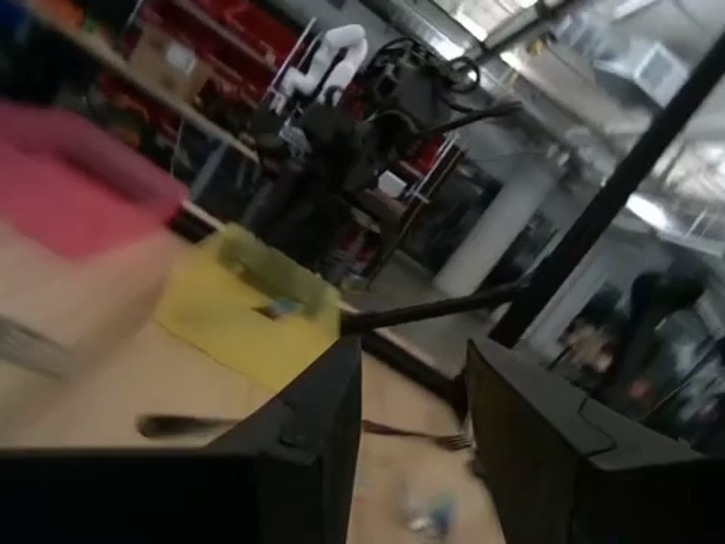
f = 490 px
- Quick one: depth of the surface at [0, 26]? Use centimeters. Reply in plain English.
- Along the camera's viewing axis, the surface at [0, 26] is 273.5 cm out.
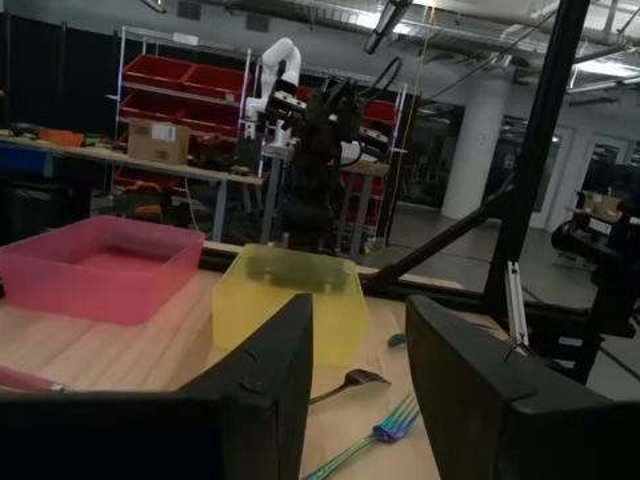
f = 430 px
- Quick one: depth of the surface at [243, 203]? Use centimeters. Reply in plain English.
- Along the camera's viewing axis, the surface at [243, 203] is 324.4 cm out.
